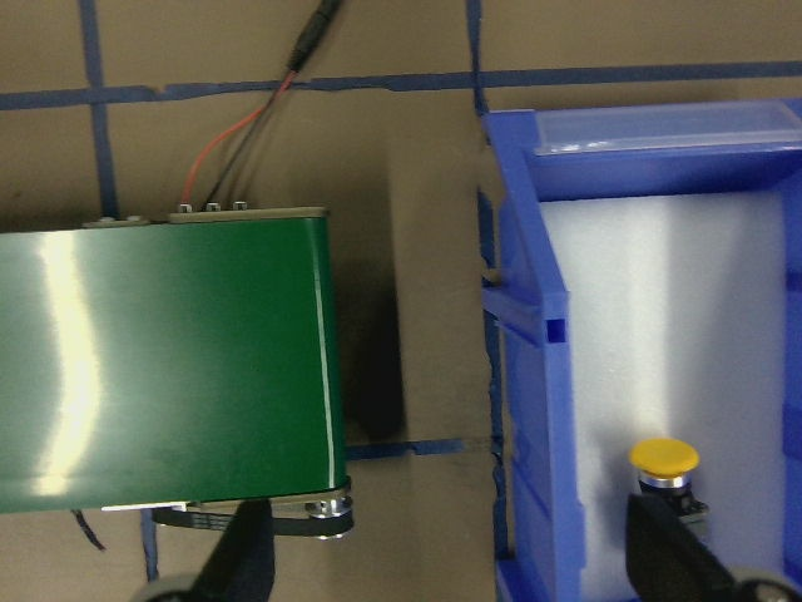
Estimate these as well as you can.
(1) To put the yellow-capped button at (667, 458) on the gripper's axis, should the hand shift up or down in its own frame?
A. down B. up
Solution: A
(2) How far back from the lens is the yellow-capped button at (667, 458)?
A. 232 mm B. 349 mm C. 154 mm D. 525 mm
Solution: B
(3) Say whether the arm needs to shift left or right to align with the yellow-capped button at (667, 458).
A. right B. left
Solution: A
